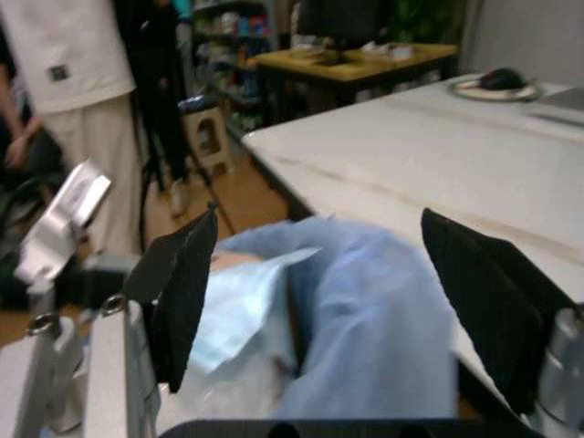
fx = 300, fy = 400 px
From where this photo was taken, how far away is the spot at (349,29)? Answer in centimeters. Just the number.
130.6

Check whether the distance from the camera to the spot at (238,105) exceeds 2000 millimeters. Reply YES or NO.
YES.

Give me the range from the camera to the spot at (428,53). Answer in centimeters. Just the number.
152.8

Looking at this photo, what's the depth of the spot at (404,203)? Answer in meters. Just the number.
0.400

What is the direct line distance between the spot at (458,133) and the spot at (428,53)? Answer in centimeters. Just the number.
117.3

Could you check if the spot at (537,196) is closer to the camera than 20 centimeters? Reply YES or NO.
NO.

